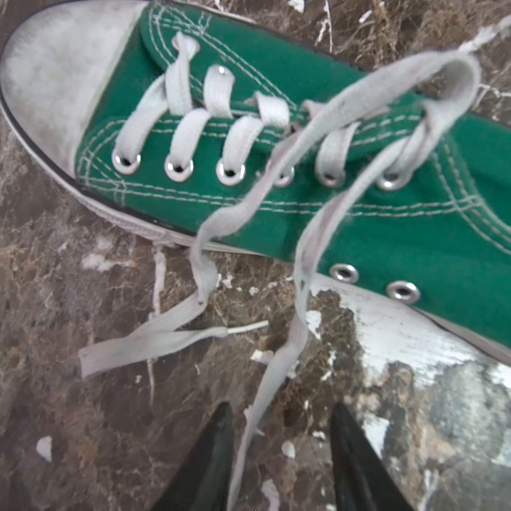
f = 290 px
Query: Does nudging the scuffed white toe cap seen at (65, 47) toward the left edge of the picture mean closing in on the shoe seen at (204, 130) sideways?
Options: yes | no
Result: no
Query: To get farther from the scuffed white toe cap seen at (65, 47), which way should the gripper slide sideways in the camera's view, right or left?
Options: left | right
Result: right
